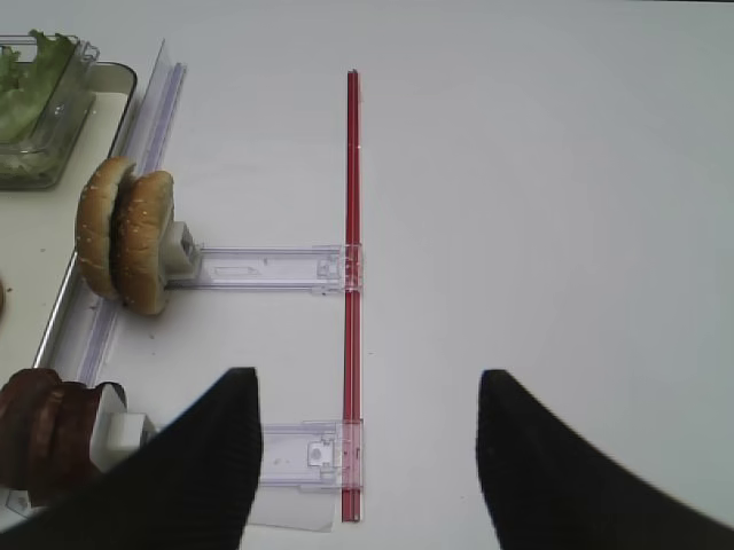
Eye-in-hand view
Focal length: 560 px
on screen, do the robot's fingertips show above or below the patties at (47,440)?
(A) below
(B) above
B
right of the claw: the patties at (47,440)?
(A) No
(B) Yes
A
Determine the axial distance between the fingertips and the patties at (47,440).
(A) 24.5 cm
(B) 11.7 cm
B
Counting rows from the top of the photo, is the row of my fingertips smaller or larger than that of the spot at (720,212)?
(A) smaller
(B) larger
B
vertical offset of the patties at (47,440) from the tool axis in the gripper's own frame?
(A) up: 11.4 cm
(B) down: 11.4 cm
B
